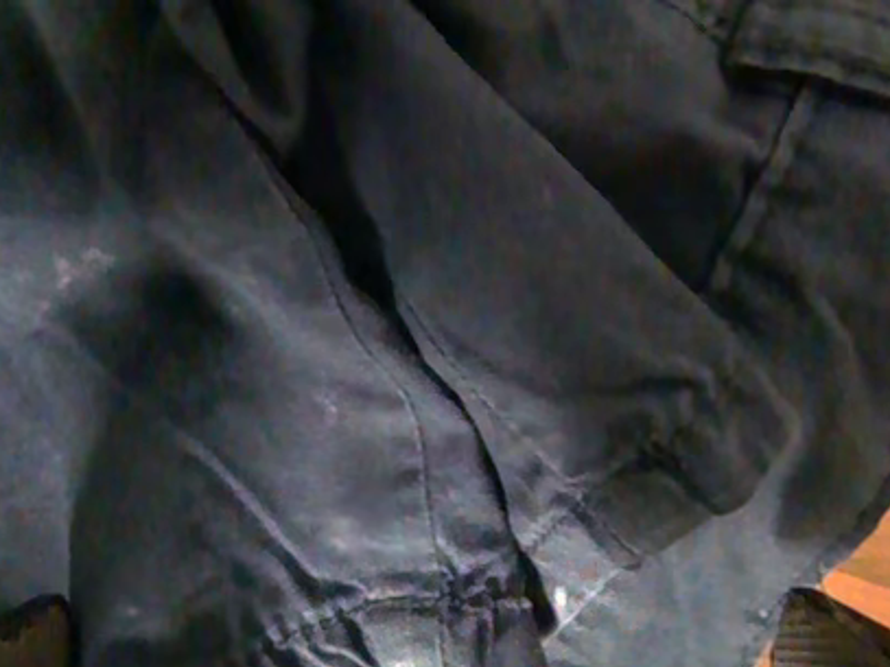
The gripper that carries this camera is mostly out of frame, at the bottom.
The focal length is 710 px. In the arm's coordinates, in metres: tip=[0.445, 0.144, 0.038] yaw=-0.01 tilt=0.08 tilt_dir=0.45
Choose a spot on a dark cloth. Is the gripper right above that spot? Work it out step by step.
Dark cloth: at (394, 337)
Going straight down, the gripper lands at: (412, 587)
Error right in the picture ≈ -0.002 m
Error up in the picture ≈ 0.037 m
Picture right, in the arm's axes = (cos(yaw), sin(yaw)) = (cos(-0.01), sin(-0.01)) = (1.000, -0.010)
Picture up, in the arm's axes = (-sin(yaw), cos(yaw)) = (0.010, 1.000)
Move = error right * picture right + error up * picture up = -0.002 * (1.000, -0.010) + 0.037 * (0.010, 1.000) = (-0.002, 0.037) m
New position = tip + move = (0.445, 0.144) + (-0.002, 0.037) = (0.443, 0.181) m
Distance to move = sqrt((-0.002)^2 + 0.037^2) = 0.037 m
Lined up (within 0.02 m)? 0.037 >= 0.02, so no
